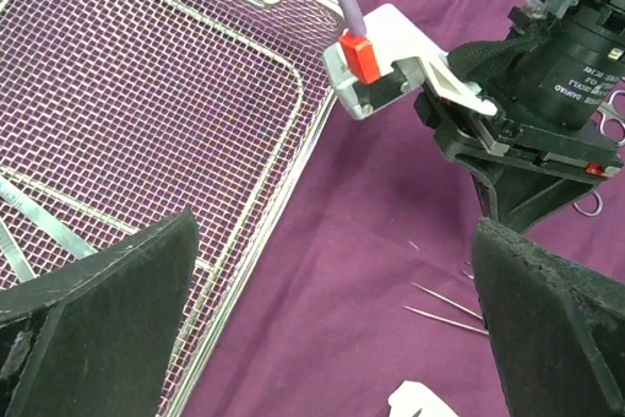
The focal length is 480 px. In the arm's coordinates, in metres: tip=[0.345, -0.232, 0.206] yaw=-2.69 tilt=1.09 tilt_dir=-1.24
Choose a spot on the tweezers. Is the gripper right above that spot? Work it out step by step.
Tweezers: pixel (425, 290)
Spot straight below the gripper: (270, 250)
Offset right in the picture ~ 0.113 m
Offset up in the picture ~ -0.026 m
Picture right, in the arm's axes = (cos(yaw), sin(yaw)) = (cos(-2.69), sin(-2.69)) = (-0.900, -0.436)
Picture up, in the arm's axes = (-sin(yaw), cos(yaw)) = (0.436, -0.900)
Move = offset right * picture right + offset up * picture up = 0.113 * (-0.900, -0.436) + (-0.026) * (0.436, -0.900) = (-0.113, -0.026) m
Goal = tip + move = (0.345, -0.232) + (-0.113, -0.026) = (0.232, -0.258) m
Distance to move = sqrt((-0.113)**2 + (-0.026)**2) = 0.116 m
Lined up (within 0.02 m)? 0.116 >= 0.02, so no
